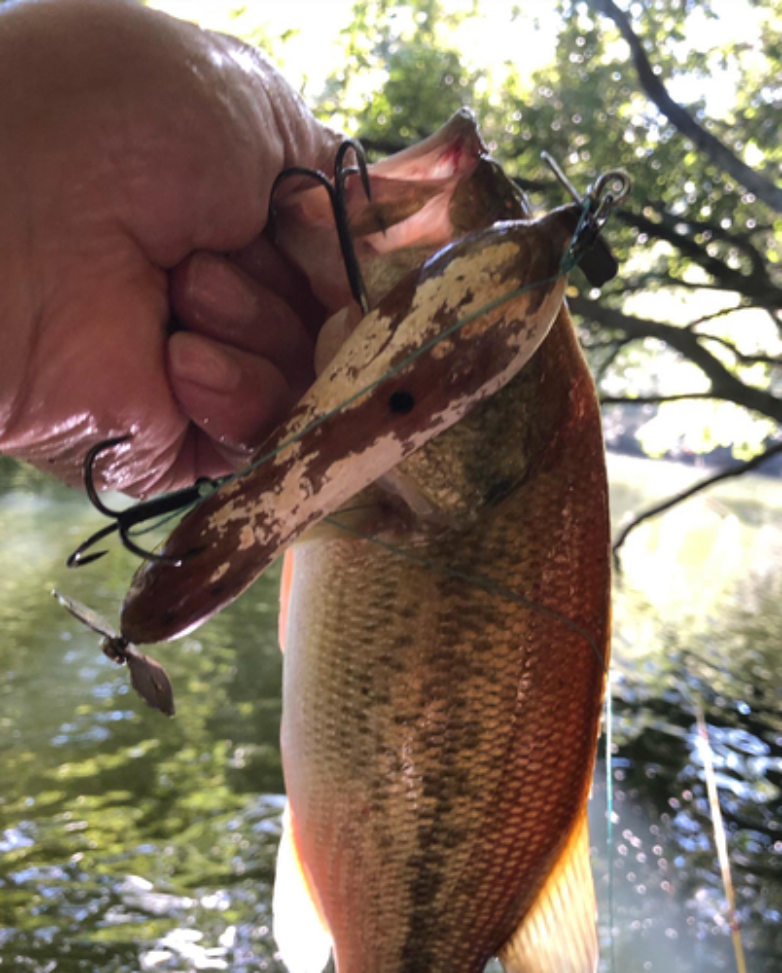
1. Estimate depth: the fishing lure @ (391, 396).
The fishing lure @ (391, 396) sits about 6.9 in away.
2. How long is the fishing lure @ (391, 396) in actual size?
I make the fishing lure @ (391, 396) about 4.3 in.
